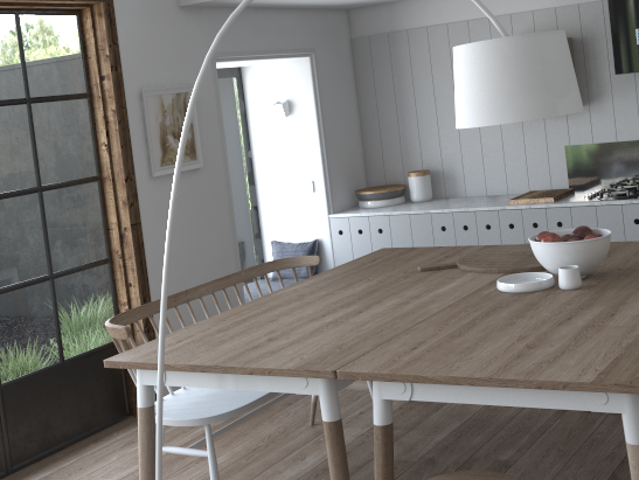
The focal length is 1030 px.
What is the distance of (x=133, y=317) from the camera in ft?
13.5

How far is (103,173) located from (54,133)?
0.37 meters

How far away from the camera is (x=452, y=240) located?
656 centimetres

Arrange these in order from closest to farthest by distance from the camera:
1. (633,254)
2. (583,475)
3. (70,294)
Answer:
(583,475)
(633,254)
(70,294)

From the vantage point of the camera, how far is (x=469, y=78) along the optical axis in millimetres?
3506

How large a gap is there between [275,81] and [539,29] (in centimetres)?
181

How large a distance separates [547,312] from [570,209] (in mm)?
2761

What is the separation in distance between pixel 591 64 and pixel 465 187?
1.21m

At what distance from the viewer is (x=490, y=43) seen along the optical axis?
11.3 feet

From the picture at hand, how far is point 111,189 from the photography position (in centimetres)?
537

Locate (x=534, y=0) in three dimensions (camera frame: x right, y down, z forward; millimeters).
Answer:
(1392, -1552, 6575)

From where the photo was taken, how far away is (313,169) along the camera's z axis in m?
7.02

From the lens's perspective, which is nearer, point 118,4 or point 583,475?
point 583,475

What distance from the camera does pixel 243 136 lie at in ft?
23.6

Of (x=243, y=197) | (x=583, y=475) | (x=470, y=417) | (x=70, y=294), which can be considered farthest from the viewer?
(x=243, y=197)

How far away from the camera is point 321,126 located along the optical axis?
6.95 metres

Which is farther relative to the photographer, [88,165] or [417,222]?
[417,222]

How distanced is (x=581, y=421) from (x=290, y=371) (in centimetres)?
195

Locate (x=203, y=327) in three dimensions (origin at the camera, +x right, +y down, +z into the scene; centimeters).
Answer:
(-43, 32, 392)

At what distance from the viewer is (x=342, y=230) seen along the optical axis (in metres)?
6.97

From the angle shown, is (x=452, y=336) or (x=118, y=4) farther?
(x=118, y=4)

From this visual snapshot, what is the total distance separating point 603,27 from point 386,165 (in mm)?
1821

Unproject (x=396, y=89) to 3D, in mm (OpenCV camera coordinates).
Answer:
(541, -1062, 7203)
